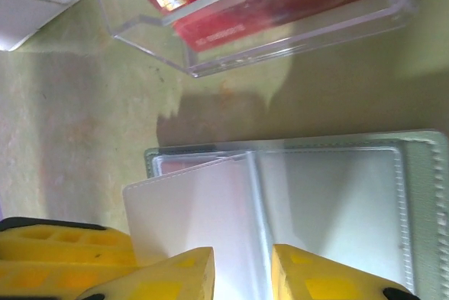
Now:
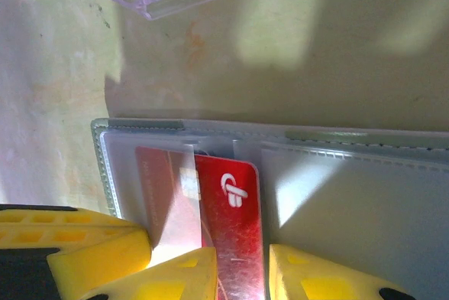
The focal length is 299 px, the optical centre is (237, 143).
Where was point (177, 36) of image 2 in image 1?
[213, 88]
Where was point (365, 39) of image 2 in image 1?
[326, 92]
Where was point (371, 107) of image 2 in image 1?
[332, 131]
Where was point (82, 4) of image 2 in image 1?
[143, 66]
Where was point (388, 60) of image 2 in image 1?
[339, 104]
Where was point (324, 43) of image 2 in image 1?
[304, 94]
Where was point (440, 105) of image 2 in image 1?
[368, 128]
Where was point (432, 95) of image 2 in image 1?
[363, 123]
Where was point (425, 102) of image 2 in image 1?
[360, 127]
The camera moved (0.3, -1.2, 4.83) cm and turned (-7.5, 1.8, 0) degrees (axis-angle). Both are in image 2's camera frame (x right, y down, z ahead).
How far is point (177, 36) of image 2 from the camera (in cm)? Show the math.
Match in image 1: (213, 88)
Lens distortion: small
With the camera's turn undone = (213, 88) rotated by (7.5, -1.8, 0) degrees = (203, 46)
Shift in x = 203 − 177 = 26 px
Pixels from centre = 203 − 237 = -34 px
Depth = (focal length × move right − pixels from centre × move ahead) / shift = (299 × 0.3 − (-34) × 4.83) / 26 = (89.7 − (-164.22)) / 26 = 253.92 / 26 = 9.8 cm
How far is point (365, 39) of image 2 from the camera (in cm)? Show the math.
Match in image 1: (326, 92)
Lens distortion: small
With the camera's turn undone = (326, 92) rotated by (7.5, -1.8, 0) degrees = (318, 51)
Shift in x = 318 − 365 = -47 px
Pixels from centre = 318 − 237 = 81 px
Depth = (focal length × move right − pixels from centre × move ahead) / shift = (299 × 0.3 − 81 × 4.83) / (-47) = (89.7 − 391.23) / (-47) = -301.53 / (-47) = 6.4 cm
